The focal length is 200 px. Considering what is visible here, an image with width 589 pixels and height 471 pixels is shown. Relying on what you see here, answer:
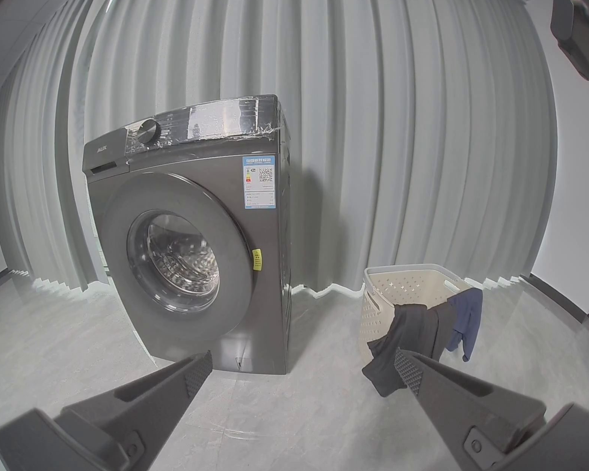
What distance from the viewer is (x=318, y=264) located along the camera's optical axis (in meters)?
1.008

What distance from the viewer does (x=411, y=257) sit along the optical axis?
40.84 inches

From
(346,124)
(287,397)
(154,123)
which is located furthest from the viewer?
(346,124)

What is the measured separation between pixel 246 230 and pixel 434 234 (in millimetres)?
1101

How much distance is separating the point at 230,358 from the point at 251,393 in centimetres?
14.4

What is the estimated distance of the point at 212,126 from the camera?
360 millimetres

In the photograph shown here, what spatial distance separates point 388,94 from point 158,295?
1.281 metres

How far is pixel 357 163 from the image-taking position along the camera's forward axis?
910 mm

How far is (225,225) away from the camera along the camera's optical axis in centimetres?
38.7

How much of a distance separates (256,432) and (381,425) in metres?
0.381

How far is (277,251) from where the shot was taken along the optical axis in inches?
17.50

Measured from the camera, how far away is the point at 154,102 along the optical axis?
83.3 cm

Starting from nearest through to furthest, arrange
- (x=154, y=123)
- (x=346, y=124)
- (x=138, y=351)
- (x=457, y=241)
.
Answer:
(x=154, y=123) < (x=138, y=351) < (x=346, y=124) < (x=457, y=241)

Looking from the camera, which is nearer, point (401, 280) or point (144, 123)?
point (144, 123)

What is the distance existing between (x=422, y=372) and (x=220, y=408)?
70.1 cm

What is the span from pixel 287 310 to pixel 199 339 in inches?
11.89

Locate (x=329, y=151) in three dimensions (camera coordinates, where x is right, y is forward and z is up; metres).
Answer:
(0.158, 0.858, 0.385)

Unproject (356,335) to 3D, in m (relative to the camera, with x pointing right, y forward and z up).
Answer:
(0.281, 0.787, -0.448)

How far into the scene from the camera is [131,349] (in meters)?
0.637

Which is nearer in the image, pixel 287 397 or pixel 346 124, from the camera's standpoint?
pixel 287 397

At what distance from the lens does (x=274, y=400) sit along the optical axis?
0.504m

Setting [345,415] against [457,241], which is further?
[457,241]

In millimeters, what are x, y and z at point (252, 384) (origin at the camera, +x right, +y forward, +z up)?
(-150, 564, -518)
